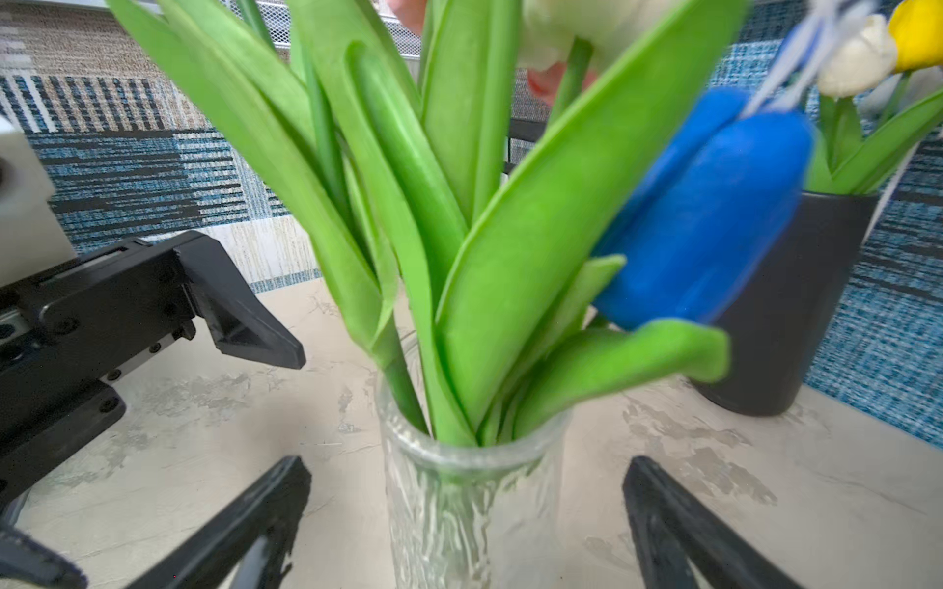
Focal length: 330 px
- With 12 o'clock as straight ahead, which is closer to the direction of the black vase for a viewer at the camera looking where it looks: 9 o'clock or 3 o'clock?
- 3 o'clock
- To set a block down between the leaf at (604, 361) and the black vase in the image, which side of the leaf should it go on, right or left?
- right
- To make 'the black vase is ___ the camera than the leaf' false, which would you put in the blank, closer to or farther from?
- closer to
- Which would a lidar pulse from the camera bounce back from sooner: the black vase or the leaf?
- the leaf
